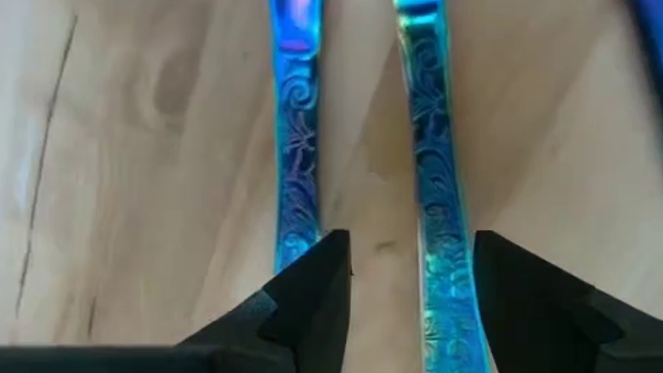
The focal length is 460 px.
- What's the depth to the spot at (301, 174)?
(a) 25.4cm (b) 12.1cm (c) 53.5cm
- b
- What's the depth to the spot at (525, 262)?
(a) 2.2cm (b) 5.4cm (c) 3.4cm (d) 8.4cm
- d
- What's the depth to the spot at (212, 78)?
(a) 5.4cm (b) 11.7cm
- b
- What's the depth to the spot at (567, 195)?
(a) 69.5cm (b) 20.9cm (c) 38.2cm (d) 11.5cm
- d
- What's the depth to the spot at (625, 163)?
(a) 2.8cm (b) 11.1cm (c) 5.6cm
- b
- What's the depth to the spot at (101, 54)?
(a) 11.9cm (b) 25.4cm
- a
